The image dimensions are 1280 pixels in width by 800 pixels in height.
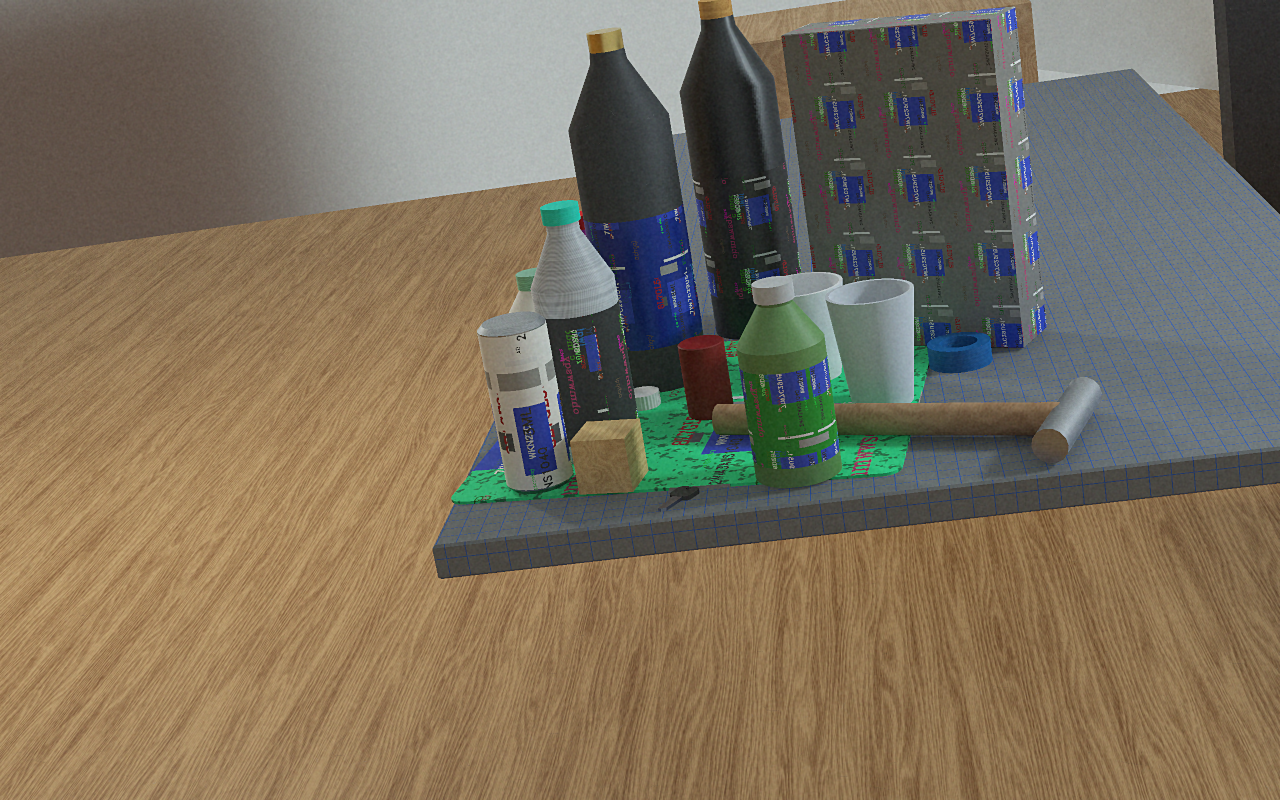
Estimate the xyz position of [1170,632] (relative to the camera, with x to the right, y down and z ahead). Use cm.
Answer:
(70.0, 30.7, 250.8)

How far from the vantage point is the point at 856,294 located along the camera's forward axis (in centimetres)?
154.9

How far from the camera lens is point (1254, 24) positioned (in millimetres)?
4205

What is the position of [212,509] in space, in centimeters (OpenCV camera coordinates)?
(-80.9, 20.7, 359.8)

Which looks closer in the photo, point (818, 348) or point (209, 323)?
point (818, 348)

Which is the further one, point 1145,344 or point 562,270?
point 1145,344

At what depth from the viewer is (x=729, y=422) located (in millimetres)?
1510

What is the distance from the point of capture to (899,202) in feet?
5.351

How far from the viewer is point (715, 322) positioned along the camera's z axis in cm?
181.1

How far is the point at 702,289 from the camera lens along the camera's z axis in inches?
77.93

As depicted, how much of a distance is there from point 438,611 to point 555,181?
3323mm

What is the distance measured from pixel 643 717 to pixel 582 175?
108.6 centimetres

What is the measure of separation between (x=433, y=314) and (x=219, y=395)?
628mm

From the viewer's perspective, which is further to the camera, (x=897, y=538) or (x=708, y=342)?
(x=897, y=538)

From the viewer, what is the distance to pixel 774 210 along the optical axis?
5.735 feet

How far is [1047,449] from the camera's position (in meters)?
1.357

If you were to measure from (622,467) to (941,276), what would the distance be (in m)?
0.372

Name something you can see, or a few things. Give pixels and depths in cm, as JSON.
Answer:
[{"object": "cap", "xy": [647, 397], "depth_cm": 161.8}, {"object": "bottle", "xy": [787, 391], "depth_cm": 137.1}]
